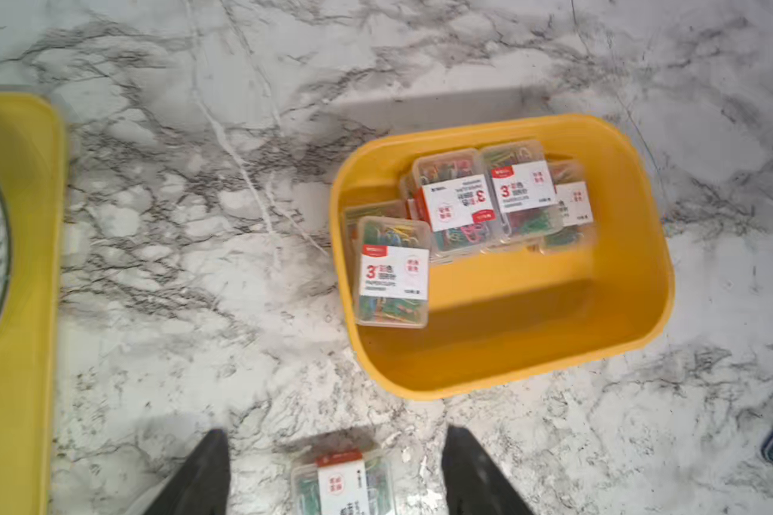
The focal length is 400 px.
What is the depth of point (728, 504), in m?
0.333
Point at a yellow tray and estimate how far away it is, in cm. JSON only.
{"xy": [528, 313], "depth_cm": 33.0}
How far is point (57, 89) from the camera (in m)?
0.303
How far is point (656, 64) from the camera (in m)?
0.390
